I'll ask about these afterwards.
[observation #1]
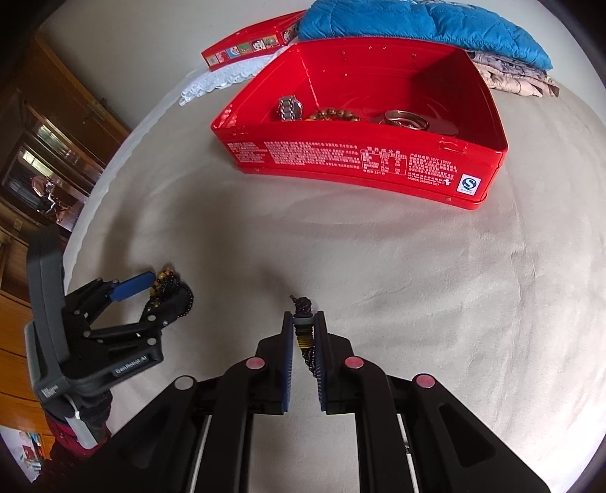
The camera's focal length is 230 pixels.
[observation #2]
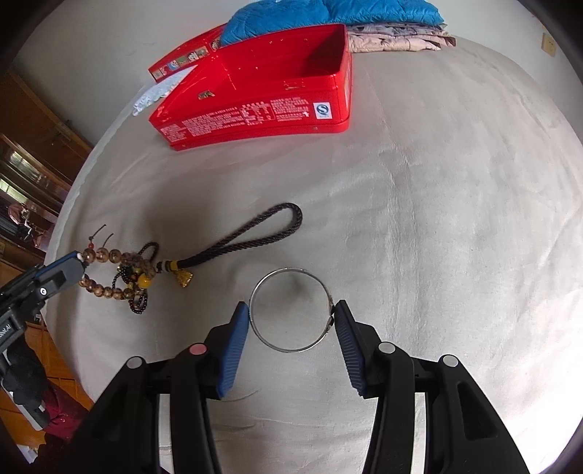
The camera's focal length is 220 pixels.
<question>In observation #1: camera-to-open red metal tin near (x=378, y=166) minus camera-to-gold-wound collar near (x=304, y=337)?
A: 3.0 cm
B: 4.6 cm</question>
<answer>B</answer>
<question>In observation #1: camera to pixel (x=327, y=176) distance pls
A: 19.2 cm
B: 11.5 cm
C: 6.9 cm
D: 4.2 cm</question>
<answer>A</answer>
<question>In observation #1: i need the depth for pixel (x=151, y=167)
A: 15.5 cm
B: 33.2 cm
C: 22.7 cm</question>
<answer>B</answer>
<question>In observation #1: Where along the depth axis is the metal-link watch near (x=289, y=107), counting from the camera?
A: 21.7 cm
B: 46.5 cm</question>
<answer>A</answer>
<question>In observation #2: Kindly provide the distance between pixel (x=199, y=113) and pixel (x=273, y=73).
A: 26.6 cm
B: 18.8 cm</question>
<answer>B</answer>
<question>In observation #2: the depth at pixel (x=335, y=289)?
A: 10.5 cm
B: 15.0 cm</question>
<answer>B</answer>
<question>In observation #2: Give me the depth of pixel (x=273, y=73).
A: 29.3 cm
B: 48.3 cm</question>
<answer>A</answer>
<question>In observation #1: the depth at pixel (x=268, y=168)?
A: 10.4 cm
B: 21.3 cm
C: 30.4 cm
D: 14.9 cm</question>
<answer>B</answer>
